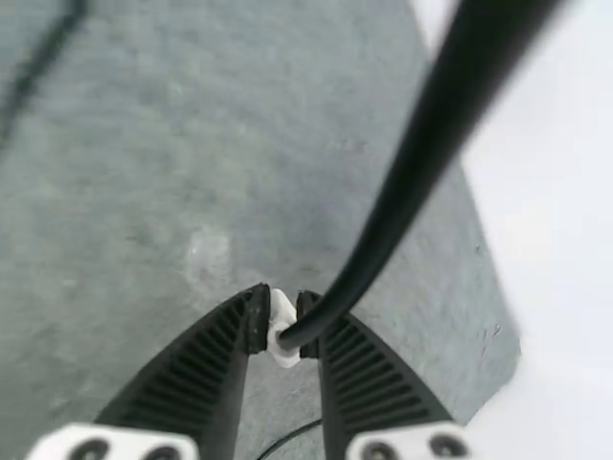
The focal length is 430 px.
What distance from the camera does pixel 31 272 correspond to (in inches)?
8.62

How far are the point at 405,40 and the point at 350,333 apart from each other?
285 mm

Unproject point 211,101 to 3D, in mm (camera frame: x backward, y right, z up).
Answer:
(-249, -60, 75)

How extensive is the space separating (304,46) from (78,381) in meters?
0.242

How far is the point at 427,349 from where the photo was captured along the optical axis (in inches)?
16.93

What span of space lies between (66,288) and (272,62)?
17.4cm

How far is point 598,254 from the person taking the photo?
0.381 metres

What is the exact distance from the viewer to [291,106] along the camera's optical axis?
0.284 meters

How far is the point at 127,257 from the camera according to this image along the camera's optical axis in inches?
9.56

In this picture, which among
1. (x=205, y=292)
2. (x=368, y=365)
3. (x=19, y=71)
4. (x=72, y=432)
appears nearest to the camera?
(x=72, y=432)

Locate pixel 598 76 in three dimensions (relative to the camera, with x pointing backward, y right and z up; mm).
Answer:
(-288, 188, 103)

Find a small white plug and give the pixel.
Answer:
[281, 336]

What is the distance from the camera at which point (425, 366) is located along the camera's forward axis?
434mm

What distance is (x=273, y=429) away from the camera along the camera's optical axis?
1.053 ft

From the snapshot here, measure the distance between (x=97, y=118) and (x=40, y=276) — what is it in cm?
8.6

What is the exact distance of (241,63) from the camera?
10.07 inches

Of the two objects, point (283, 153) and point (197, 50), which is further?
point (283, 153)

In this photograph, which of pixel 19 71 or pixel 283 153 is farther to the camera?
pixel 283 153
